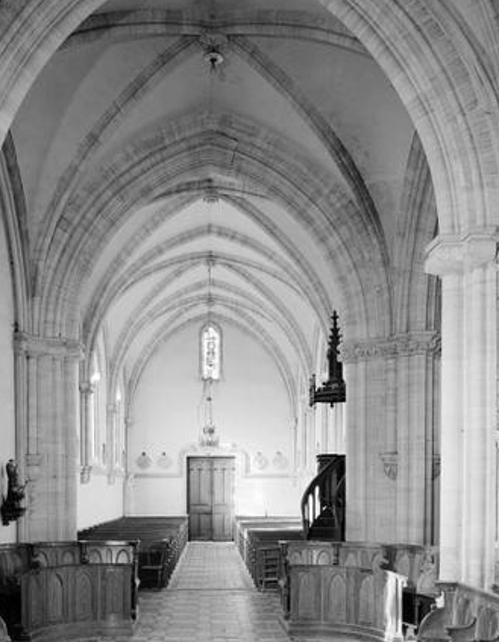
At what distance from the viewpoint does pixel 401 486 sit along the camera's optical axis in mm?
17145

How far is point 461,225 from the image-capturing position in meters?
10.6

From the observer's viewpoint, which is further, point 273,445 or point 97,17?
point 273,445

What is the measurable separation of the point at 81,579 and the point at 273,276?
52.1 feet

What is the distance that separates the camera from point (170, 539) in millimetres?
20674

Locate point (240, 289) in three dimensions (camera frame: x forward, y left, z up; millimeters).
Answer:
(30830, 300, 1040)

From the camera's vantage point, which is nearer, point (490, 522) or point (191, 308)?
point (490, 522)

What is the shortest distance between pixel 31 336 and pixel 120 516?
57.4 ft

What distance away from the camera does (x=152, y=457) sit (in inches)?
1373

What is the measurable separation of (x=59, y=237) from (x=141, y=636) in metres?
7.81

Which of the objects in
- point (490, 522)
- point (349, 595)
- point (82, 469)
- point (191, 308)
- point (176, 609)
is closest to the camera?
point (490, 522)

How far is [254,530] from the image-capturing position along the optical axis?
22367 mm

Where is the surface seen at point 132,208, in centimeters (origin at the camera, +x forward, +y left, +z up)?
(1857, 231, 222)

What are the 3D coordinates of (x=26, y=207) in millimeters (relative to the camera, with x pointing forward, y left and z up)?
(16389, 3902, 1991)

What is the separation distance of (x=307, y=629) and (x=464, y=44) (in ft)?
24.9

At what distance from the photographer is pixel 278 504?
113 ft

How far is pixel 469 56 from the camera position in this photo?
1066cm

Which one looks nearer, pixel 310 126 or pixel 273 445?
pixel 310 126

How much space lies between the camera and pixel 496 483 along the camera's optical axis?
10.3 m

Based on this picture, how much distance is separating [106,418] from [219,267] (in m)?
6.08

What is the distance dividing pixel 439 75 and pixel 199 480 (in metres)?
25.7

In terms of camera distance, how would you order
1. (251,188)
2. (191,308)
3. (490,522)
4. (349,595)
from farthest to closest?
(191,308), (251,188), (349,595), (490,522)

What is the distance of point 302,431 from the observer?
33.0 meters
